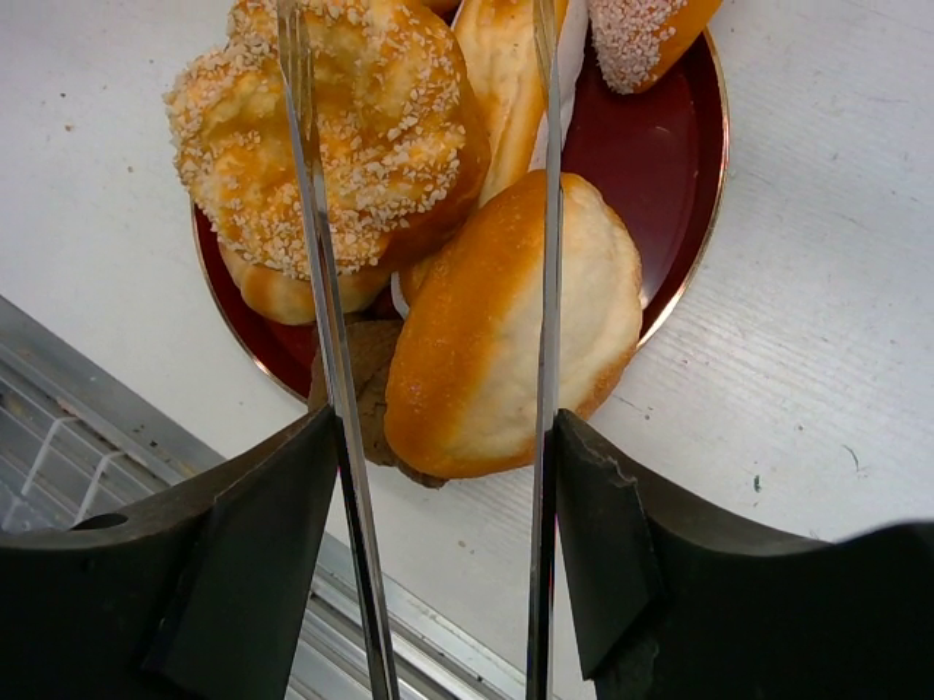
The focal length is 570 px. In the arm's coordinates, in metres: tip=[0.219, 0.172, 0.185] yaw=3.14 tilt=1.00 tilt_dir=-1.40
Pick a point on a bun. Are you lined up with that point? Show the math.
Bun: at (461, 385)
Where the gripper would land if lowered vertically: (502, 418)
Offset right in the picture ≈ -0.014 m
Offset up in the picture ≈ 0.013 m
Picture right, in the arm's axes = (cos(yaw), sin(yaw)) = (cos(3.14), sin(3.14)) = (-1.000, 0.002)
Picture up, in the arm's axes = (-sin(yaw), cos(yaw)) = (-0.002, -1.000)
Move = offset right × picture right + offset up × picture up = -0.014 × (-1.000, 0.002) + 0.013 × (-0.002, -1.000) = (0.014, -0.013) m
New position = tip + move = (0.219, 0.172) + (0.014, -0.013) = (0.233, 0.159) m
Distance to move = √(0.014² + (-0.013)²) = 0.019 m
Lined up (within 0.02 m)? 0.019 < 0.02, so yes
